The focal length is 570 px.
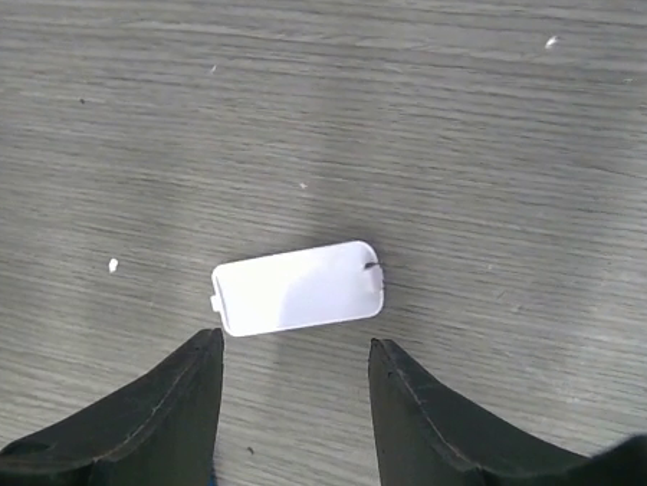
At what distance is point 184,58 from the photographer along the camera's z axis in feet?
0.675

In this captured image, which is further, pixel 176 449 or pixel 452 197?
pixel 452 197

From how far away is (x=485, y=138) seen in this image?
0.614ft

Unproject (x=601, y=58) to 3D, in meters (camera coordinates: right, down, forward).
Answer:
(0.086, -0.057, 0.179)

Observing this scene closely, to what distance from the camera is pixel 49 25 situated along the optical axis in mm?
216

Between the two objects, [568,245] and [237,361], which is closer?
[568,245]

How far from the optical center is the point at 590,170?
18.1 centimetres

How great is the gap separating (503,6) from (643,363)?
0.400 feet

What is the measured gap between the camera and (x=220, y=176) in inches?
8.09

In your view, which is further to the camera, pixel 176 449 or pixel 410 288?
pixel 410 288

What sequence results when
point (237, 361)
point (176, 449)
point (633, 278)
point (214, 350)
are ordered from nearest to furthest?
1. point (176, 449)
2. point (214, 350)
3. point (633, 278)
4. point (237, 361)

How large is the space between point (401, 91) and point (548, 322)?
91mm

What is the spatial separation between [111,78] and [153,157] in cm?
3.4

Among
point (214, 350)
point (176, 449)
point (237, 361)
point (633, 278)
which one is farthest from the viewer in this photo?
point (237, 361)

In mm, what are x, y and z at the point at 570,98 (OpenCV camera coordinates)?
(77, -45, 181)

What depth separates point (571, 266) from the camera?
184 millimetres

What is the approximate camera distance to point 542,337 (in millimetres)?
186

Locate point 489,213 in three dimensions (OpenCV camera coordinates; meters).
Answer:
(0.054, -0.009, 0.188)

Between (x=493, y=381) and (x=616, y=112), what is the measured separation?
0.308 feet

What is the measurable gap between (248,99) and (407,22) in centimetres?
6.0

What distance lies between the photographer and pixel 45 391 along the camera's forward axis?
226 mm

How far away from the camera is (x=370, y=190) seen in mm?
195

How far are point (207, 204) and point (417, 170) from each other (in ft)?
0.250
